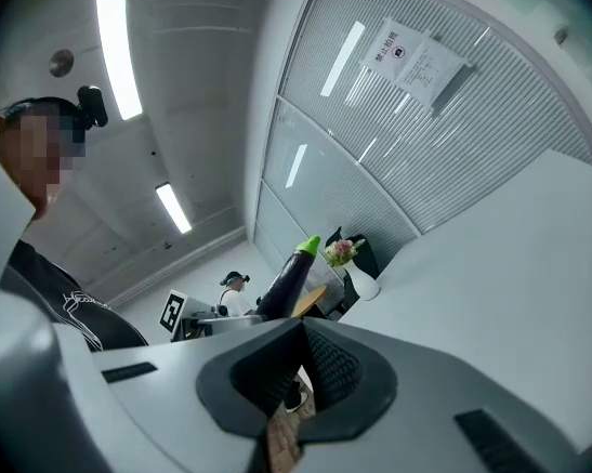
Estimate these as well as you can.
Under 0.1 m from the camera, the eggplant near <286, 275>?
No

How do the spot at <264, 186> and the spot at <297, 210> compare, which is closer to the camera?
The spot at <297, 210>

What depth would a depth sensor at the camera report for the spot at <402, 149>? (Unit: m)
Around 0.79 m

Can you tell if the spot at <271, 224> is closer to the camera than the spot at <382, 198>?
No

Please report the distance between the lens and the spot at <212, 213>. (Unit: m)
Around 4.03 m

